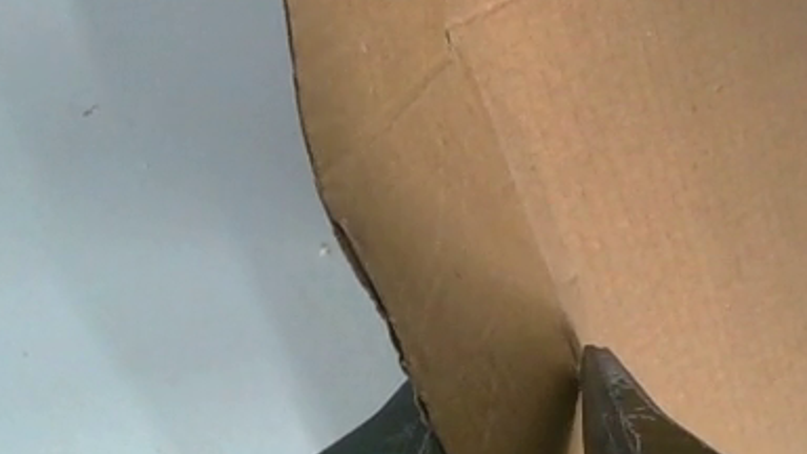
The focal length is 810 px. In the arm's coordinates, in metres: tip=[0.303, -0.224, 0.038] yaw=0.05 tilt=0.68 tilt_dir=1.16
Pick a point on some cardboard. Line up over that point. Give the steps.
Cardboard: pixel (663, 95)
Going straight down, the gripper lands at: (511, 353)
Gap right in the image ≈ 0.042 m
Gap up in the image ≈ 0.043 m
Image right, in the arm's axes = (cos(yaw), sin(yaw)) = (cos(0.05), sin(0.05)) = (0.999, 0.050)
Image up, in the arm's axes = (-sin(yaw), cos(yaw)) = (-0.050, 0.999)
Move = gap right × image right + gap up × image up = 0.042 × (0.999, 0.050) + 0.043 × (-0.050, 0.999) = (0.040, 0.045) m
Target = tip + move = (0.303, -0.224) + (0.040, 0.045) = (0.343, -0.179) m
Length of the move = √(0.040² + 0.045²) = 0.060 m
Lined up to begin with (within 0.02 m)? 0.060 ≥ 0.02, so no
